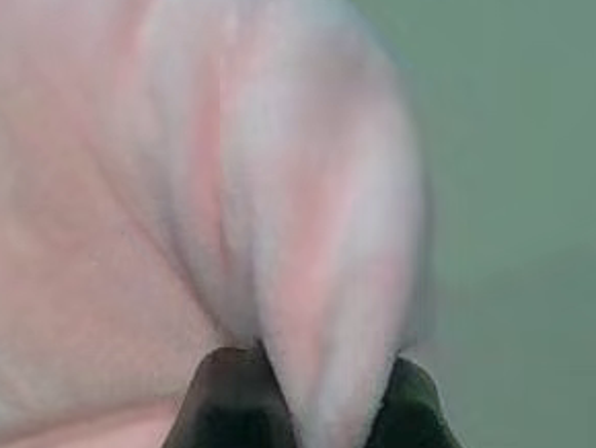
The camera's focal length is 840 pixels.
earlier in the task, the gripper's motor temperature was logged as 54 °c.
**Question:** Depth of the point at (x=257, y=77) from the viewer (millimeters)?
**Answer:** 97 mm

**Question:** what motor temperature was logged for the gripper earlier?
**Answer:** the gripper's motor temperature was logged as 54 °c.

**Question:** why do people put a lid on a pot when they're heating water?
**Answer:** a lid keeps the heat and steam in, so the water boils faster.

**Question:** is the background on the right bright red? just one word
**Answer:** no

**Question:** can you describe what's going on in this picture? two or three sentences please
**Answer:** two dark gripper fingers at the bottom are on either side of a fold of soft, pale pinkish material. the material has creases and fills most of the left and middle of the view. behind it on the right is a plain, dull green surface.

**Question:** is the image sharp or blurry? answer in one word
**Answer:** blurry

